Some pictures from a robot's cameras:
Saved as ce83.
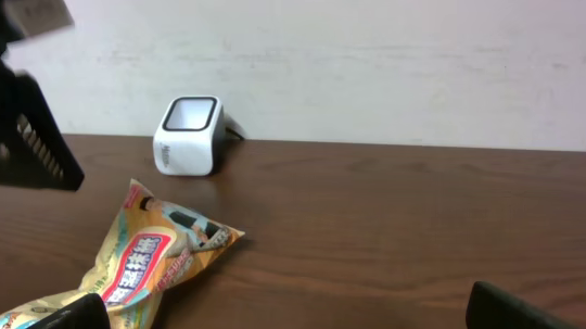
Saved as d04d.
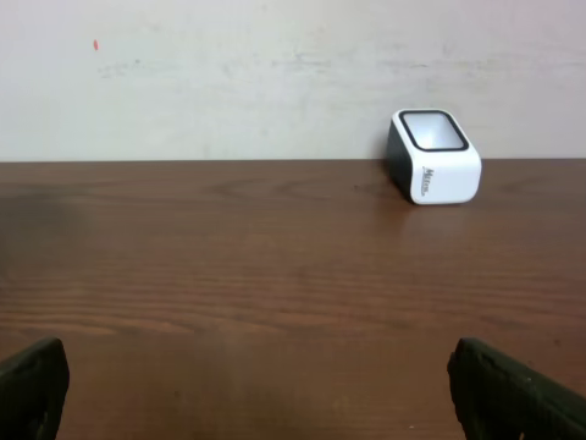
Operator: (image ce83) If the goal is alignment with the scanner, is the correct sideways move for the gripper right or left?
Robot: left
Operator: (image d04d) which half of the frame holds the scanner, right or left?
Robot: right
